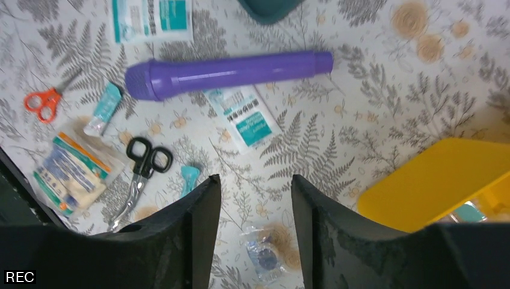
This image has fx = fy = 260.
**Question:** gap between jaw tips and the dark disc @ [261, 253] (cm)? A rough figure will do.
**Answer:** Right now, the dark disc @ [261, 253] is 24 cm from the gripper tips.

